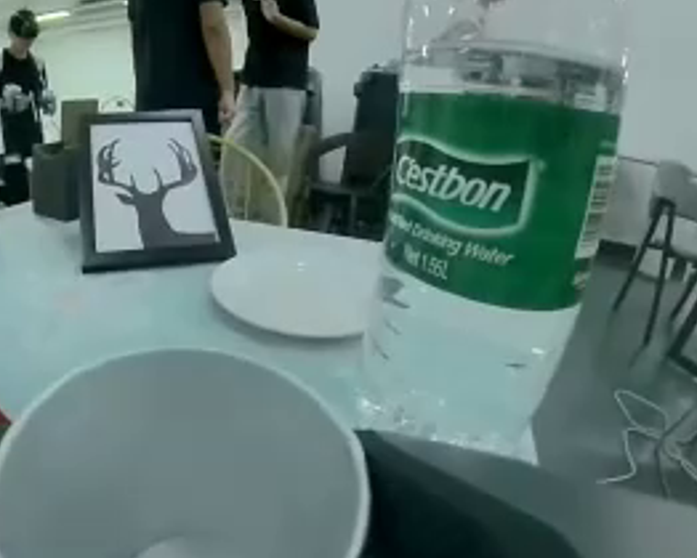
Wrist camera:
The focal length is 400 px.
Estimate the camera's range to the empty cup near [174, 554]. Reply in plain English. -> Maybe 10.8 cm.
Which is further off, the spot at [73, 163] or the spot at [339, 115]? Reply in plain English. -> I think the spot at [339, 115].
